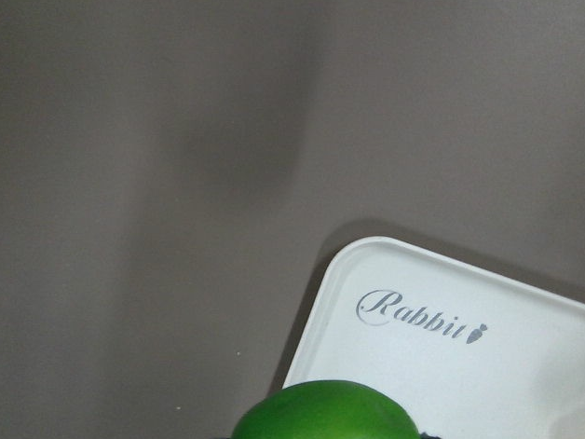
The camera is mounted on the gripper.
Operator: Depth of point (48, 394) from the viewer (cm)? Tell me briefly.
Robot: Around 32 cm.
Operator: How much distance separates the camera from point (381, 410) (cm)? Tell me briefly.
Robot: Maybe 15 cm.
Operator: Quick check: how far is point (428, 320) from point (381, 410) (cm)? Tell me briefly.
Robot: Looks like 16 cm.
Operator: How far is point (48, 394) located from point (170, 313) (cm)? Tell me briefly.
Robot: They're about 12 cm apart.
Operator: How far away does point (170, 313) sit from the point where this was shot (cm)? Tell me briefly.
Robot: It's roughly 30 cm from the lens.
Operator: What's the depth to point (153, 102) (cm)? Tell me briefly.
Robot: Point (153, 102) sits about 27 cm away.
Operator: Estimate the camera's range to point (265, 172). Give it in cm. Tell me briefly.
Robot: 28 cm.
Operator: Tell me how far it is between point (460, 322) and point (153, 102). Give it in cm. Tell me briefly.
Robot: Roughly 25 cm.
